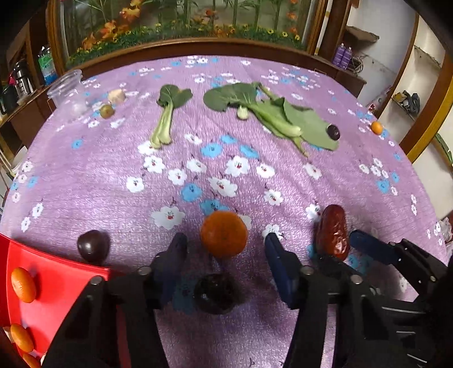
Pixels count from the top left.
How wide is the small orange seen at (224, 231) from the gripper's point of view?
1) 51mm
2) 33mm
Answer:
2
